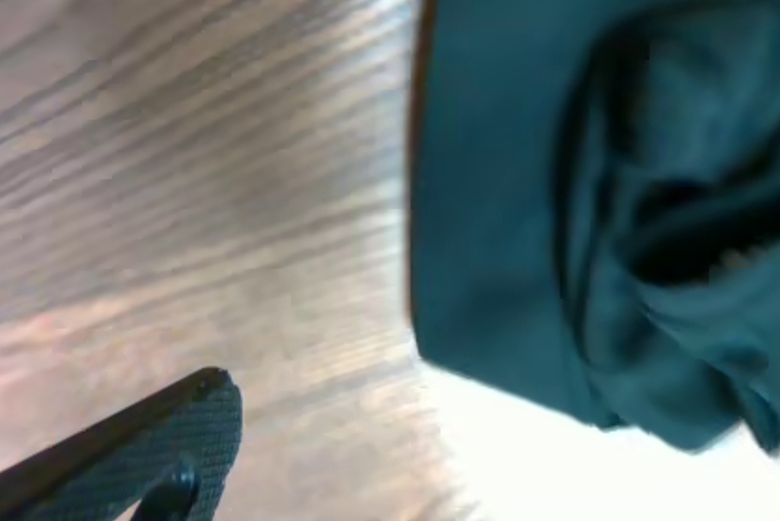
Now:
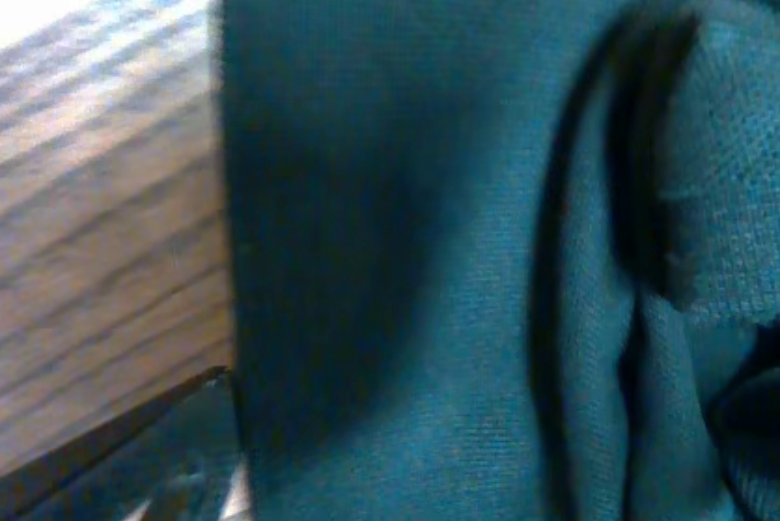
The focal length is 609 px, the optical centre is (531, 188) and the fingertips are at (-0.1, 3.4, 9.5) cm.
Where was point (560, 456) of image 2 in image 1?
[563, 222]
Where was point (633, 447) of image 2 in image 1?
[592, 223]
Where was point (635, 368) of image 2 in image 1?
[607, 188]
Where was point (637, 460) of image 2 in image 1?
[593, 229]
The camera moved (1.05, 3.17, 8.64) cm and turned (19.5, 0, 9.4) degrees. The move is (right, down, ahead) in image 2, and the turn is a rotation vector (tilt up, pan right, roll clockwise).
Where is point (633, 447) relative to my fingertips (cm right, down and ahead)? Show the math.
In image 1: (592, 223)
Lens distortion: small, but the point shifts too little to triangulate reliably
Estimated depth ≈ 9.5 cm
Right of the camera = (x - centre x) × depth / focal length = (633 - 531) × 9.5 / 609 = 1.6 cm
Down from the camera = (y - centre y) × depth / focal length = (447 - 188) × 9.5 / 609 = 4.0 cm
From the fingertips = (right, down, depth) - fingertips = (1.6, 4.0, 9.5) - (-0.1, 3.4, 9.5) = (1.7, 0.6, 0.0) cm
Between the fingers? yes
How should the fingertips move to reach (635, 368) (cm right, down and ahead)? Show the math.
In image 1: (607, 188)
Lens distortion: small, but the point shifts too little to triangulate reliably
Estimated depth ≈ 9.3 cm
Right of the camera = (x - centre x) × depth / focal length = (635 - 531) × 9.3 / 609 = 1.6 cm
Down from the camera = (y - centre y) × depth / focal length = (368 - 188) × 9.3 / 609 = 2.7 cm
From the fingertips = (right, down, depth) - fingertips = (1.6, 2.7, 9.3) - (-0.1, 3.4, 9.5) = (1.7, -0.7, -0.2) cm
Between the fingers? yes
